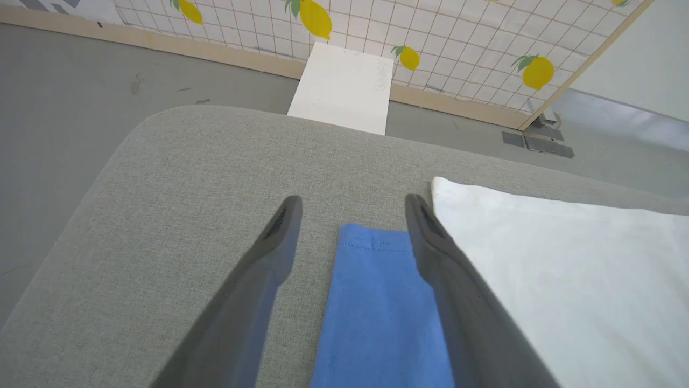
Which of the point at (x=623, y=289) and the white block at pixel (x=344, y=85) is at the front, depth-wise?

The point at (x=623, y=289).

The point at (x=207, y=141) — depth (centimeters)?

About 29.1 centimeters.

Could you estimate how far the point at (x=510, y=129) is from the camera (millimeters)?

About 854 millimeters.

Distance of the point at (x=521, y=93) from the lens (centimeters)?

About 74.0 centimeters.

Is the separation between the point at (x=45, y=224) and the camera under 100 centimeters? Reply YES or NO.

YES.

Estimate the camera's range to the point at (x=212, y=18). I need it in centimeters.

About 71.0 centimeters.

